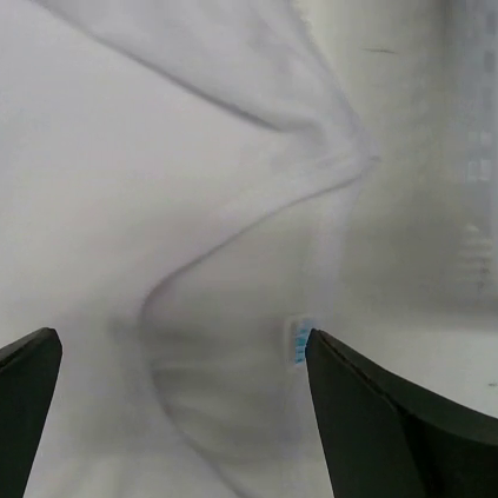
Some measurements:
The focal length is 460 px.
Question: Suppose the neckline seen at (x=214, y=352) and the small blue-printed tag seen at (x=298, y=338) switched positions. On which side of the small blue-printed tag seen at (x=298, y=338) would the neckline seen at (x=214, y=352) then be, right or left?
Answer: right

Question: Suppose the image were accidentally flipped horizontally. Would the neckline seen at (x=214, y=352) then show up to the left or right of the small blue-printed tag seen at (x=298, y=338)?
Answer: right

